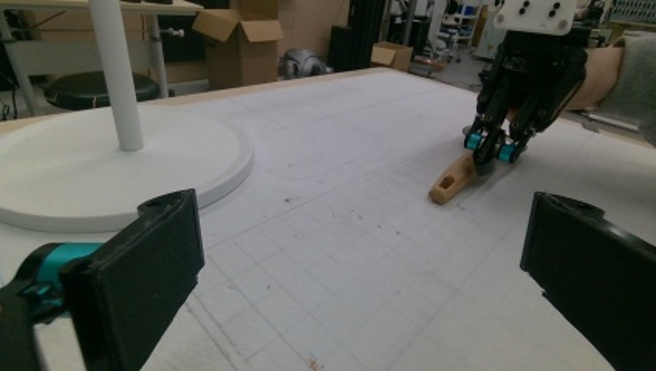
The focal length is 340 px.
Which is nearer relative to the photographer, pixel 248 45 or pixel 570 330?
pixel 570 330

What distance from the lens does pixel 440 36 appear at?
3731 millimetres

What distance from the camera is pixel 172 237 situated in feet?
0.25

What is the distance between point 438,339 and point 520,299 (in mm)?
69

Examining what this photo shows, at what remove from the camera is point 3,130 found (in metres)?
0.33

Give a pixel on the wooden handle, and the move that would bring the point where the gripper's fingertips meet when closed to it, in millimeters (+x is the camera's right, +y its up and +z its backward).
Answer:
[455,181], offset (103, 11, -182)

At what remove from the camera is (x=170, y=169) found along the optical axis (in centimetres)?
26.9

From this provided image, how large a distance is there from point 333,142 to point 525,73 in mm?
195

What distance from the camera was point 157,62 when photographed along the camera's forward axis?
66.39 inches

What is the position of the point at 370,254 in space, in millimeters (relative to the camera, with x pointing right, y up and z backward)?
(28, -46, -226)

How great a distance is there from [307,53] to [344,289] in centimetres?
261.0

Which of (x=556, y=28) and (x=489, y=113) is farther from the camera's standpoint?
(x=489, y=113)

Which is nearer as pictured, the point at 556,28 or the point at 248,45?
the point at 556,28

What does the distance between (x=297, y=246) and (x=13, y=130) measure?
32.3cm

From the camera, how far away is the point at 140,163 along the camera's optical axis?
0.27 meters

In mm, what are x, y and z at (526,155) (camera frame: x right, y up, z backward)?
(242, 37, -407)

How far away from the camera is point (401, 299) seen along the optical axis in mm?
196

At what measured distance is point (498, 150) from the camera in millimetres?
302
